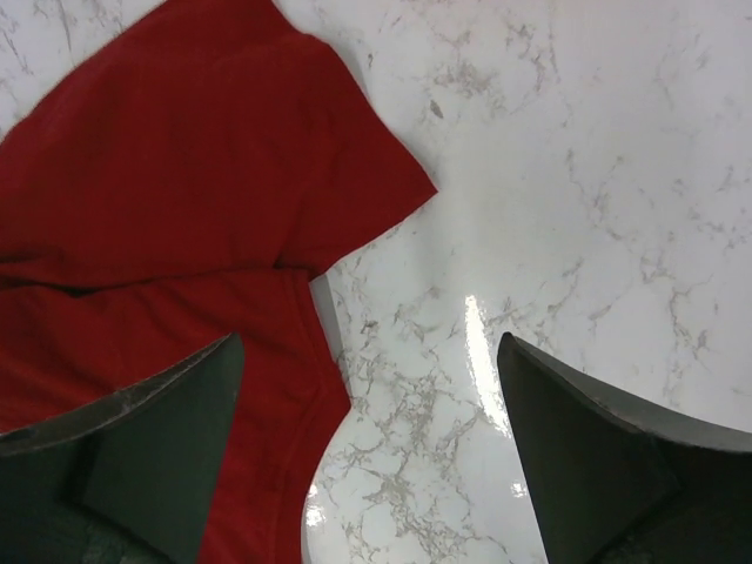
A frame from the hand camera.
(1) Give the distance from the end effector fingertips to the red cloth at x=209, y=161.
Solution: 20.5 cm
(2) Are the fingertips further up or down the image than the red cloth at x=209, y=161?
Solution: down
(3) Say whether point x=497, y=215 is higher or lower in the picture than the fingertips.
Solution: higher
